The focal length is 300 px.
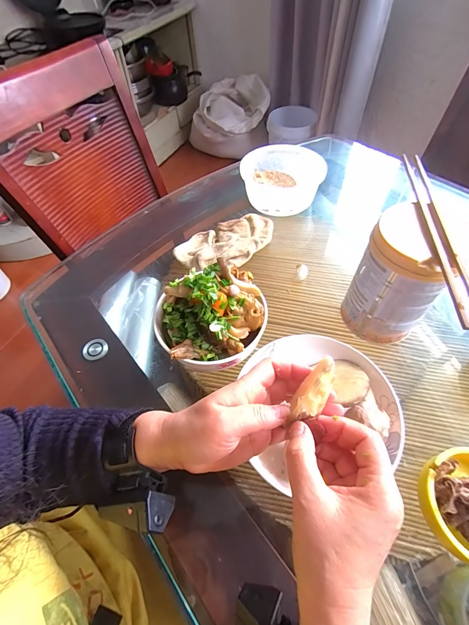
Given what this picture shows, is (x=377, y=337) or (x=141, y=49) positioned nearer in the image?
(x=377, y=337)

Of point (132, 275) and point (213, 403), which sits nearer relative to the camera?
point (213, 403)

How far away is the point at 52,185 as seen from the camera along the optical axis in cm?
66.7

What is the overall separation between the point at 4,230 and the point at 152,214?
54.69 inches

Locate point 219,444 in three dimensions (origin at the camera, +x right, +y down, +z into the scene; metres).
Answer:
(-0.012, 0.103, 0.232)

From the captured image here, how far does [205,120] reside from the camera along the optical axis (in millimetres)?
1818

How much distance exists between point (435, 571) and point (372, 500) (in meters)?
0.299

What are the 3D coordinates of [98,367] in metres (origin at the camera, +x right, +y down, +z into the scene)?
(-0.194, 0.078, 0.422)

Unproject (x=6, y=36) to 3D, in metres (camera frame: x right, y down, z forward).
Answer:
(-1.071, -1.297, 1.390)

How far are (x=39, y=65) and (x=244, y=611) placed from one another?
914mm

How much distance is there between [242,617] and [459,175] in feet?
3.560

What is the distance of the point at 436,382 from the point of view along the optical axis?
459mm

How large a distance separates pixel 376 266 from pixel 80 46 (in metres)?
0.791

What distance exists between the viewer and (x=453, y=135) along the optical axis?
2.541 feet

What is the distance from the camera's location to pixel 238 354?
33.3 centimetres

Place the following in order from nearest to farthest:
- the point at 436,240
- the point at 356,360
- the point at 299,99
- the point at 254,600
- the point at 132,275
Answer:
the point at 254,600 < the point at 436,240 < the point at 356,360 < the point at 132,275 < the point at 299,99

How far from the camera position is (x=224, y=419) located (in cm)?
23.3

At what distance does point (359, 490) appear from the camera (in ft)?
0.664

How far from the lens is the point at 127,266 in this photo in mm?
535

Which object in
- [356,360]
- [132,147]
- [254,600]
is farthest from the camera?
[132,147]

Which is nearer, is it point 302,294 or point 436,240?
point 436,240

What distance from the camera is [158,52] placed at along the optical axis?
1891 millimetres

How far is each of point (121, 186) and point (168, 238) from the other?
34.8 cm
